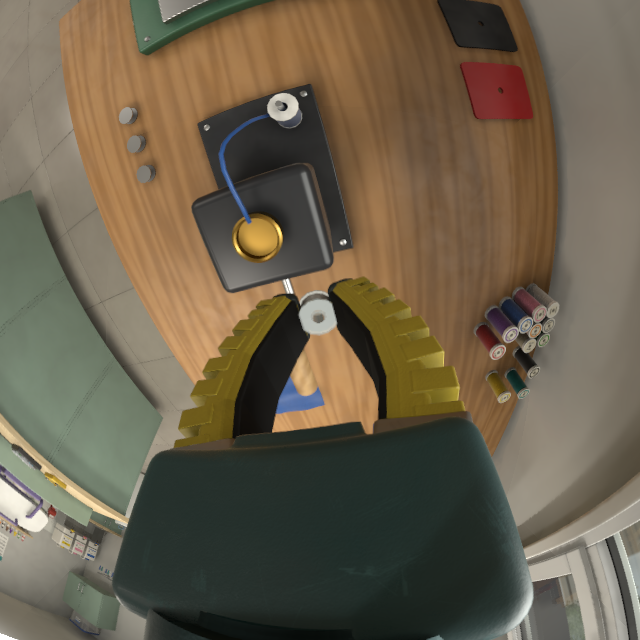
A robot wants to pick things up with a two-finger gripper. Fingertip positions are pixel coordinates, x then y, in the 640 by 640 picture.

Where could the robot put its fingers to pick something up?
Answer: [[146, 157], [149, 190]]

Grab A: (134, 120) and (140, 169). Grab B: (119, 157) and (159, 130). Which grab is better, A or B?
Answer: B

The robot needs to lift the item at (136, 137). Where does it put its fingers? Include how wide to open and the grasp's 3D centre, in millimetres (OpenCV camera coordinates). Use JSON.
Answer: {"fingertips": [[136, 161], [140, 127]], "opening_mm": 42, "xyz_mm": [-205, -198, 215]}

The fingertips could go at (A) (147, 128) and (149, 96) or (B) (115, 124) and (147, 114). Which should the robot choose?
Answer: B

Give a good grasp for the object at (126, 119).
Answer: [[126, 132], [135, 99]]

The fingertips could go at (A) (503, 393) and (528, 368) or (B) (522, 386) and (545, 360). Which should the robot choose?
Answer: A

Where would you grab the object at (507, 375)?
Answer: [[505, 389], [525, 373]]

